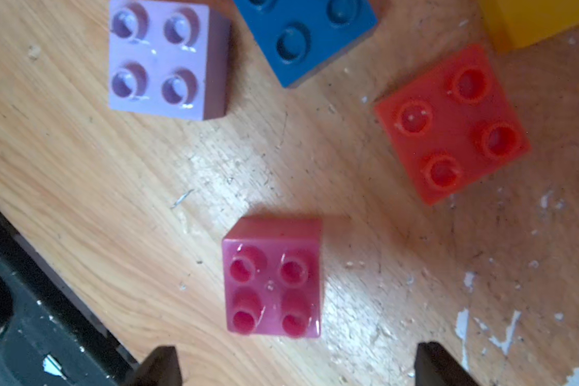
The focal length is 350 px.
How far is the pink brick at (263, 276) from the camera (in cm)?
11.2
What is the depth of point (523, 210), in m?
0.12
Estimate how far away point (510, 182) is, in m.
0.12
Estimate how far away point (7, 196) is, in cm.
14.3
